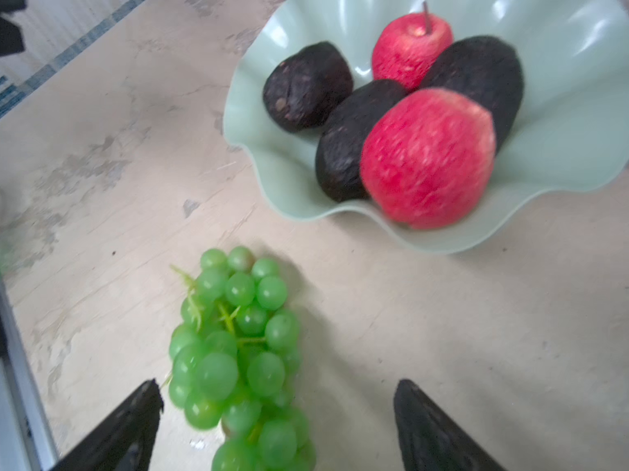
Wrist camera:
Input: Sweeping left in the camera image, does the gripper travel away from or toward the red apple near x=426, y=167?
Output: away from
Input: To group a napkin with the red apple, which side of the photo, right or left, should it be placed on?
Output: right
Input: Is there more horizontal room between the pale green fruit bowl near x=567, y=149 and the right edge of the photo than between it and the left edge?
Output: no
